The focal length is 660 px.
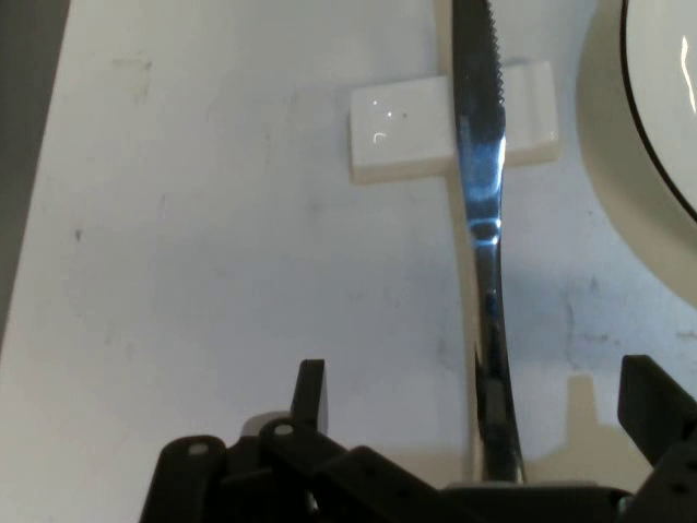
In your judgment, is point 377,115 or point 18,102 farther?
point 18,102

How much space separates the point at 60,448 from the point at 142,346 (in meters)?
0.052

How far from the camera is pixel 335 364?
24.9 centimetres

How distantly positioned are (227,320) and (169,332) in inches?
0.98

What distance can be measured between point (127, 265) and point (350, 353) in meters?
0.102

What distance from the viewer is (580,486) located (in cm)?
10.4

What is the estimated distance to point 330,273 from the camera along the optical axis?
0.840 ft

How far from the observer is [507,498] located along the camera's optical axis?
10.3 cm

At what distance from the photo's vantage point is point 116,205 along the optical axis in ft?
0.925

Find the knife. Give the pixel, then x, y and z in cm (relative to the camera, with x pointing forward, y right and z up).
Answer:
[481, 197], at (23.9, 4.8, 2.3)

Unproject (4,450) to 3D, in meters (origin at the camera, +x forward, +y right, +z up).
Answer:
(0.272, -0.140, -0.077)

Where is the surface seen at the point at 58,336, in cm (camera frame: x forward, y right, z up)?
(27.6, -12.0, -3.1)

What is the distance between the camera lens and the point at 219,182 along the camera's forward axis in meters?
0.273

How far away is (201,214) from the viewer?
0.894 ft

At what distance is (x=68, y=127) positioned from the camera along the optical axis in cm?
29.4

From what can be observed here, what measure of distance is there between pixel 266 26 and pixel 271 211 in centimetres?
8.1

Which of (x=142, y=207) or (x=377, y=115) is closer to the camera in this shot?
(x=377, y=115)

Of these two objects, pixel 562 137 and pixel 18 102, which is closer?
pixel 562 137
